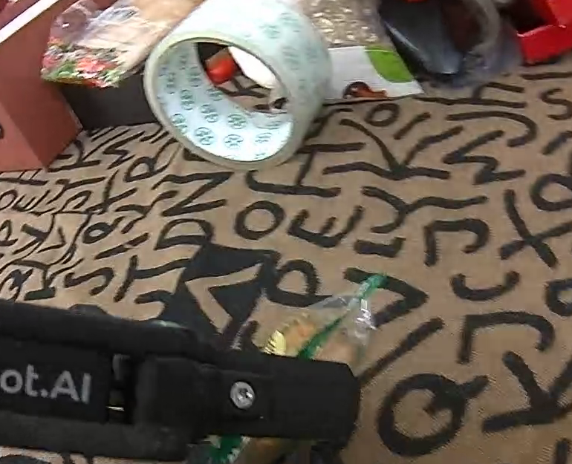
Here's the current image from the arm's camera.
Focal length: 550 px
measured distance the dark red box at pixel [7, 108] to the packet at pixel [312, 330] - 31.6 cm.
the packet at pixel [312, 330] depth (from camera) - 20.0 cm.
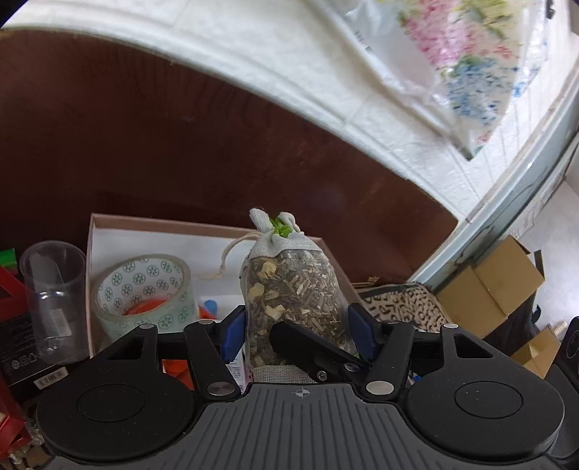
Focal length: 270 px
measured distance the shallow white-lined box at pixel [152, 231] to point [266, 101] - 14.1 cm.
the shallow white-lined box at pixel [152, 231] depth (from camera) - 20.4 cm.
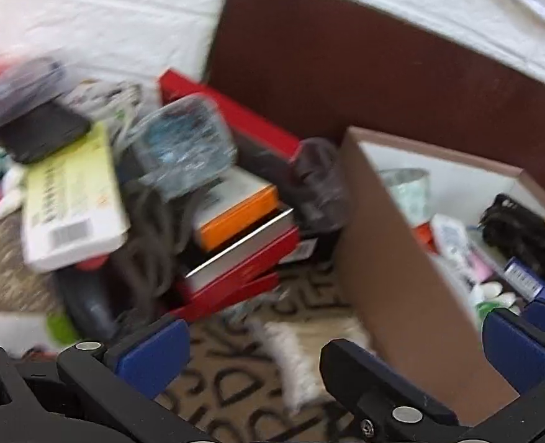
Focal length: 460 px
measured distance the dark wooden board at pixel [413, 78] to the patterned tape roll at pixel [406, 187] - 13.0 cm.
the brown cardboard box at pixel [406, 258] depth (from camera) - 33.8 cm.
